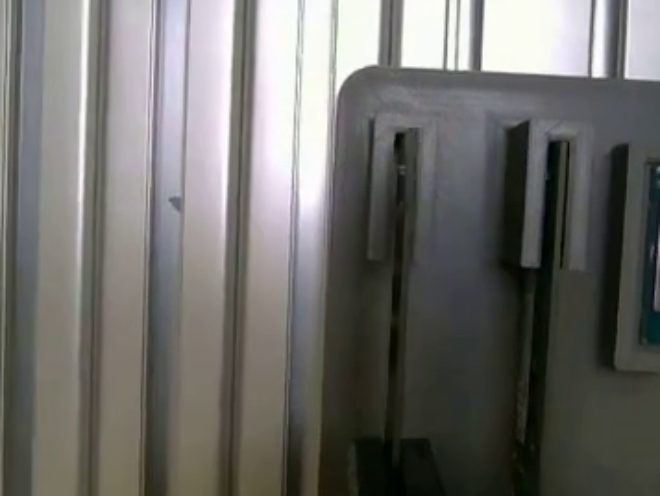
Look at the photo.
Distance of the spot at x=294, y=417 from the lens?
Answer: 20.6 cm
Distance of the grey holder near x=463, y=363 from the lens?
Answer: 19.5 cm
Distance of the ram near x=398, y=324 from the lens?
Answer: 19.2 cm
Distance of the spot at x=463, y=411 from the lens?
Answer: 19.5 cm
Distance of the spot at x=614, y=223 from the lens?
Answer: 18.8 cm
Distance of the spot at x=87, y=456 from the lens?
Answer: 20.6 cm
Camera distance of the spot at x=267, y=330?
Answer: 20.4 cm
